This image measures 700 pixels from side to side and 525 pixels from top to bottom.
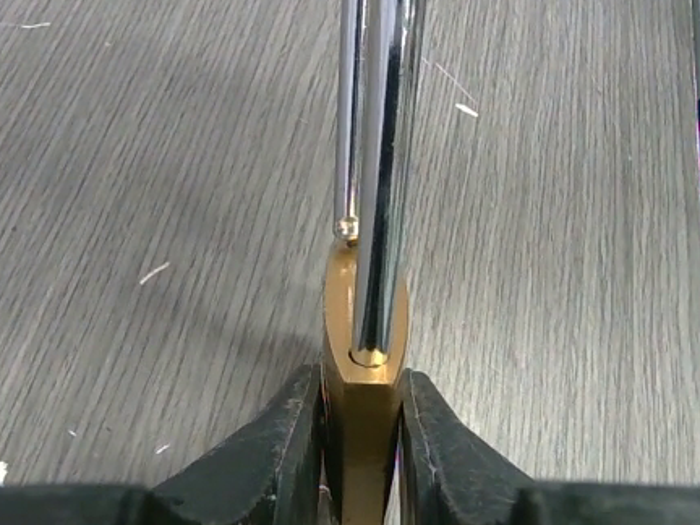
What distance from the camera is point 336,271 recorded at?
0.388 ft

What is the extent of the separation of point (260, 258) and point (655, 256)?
5.35 inches

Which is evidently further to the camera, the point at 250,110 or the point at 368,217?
the point at 250,110

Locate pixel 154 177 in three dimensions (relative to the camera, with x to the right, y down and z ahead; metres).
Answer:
(-0.058, -0.025, 0.191)

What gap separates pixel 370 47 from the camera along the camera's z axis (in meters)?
0.08

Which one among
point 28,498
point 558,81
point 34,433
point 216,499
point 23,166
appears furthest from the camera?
point 558,81

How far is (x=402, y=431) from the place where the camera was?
0.11 m

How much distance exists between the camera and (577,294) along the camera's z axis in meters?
0.20

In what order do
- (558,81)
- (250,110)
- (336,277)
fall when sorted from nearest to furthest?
1. (336,277)
2. (250,110)
3. (558,81)

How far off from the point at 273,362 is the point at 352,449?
68mm

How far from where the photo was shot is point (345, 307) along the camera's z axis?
0.365ft

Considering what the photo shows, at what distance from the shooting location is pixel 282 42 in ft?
0.74

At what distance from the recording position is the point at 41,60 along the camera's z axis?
0.20 meters

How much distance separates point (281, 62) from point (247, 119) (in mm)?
28

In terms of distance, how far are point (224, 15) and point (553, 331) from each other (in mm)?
154

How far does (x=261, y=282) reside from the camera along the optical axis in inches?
7.17

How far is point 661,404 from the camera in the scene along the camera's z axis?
0.627 feet

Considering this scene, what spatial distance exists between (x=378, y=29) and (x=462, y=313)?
125mm

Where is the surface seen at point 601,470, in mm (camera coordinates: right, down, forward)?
(72, 60, 176)

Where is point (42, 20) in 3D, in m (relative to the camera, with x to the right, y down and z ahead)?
(-0.098, -0.077, 0.210)

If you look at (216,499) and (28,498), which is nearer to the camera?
(28,498)

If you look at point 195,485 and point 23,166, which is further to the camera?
point 23,166

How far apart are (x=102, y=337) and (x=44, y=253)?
0.03m
